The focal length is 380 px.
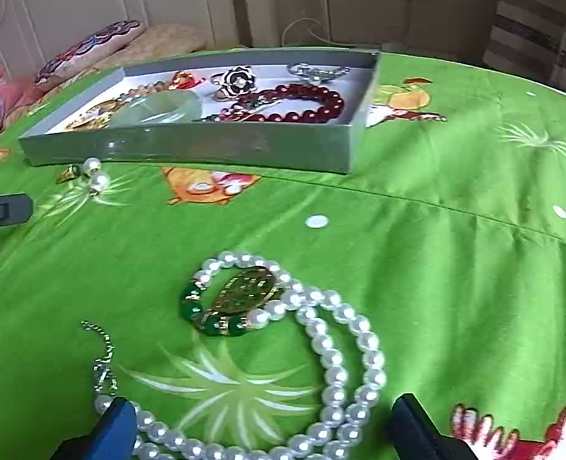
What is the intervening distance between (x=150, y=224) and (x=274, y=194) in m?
0.071

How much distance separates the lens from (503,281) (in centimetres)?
14.8

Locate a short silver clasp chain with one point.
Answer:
[107,352]

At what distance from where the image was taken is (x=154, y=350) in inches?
5.51

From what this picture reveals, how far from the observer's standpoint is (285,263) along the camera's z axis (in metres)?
0.170

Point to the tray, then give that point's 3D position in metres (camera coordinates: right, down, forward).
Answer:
[198, 146], at (-0.053, -0.055, 0.235)

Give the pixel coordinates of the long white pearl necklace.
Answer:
(334,395)

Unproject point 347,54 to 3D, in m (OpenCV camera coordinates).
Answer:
(0.060, -0.165, 0.324)

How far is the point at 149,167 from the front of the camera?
9.98 inches

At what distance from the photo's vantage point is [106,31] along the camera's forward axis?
94.7cm

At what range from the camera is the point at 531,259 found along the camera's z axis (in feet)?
0.511

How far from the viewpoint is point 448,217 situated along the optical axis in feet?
0.596

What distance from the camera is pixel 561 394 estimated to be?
10.5 cm

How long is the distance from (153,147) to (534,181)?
24.9 centimetres

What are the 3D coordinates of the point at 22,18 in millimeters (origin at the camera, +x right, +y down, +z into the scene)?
(-1087, -1007, 1192)

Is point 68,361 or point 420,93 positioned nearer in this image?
point 68,361

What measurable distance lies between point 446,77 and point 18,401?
1.416 feet

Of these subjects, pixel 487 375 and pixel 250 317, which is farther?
pixel 250 317

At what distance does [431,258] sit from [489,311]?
36 mm

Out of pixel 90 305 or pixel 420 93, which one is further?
pixel 420 93
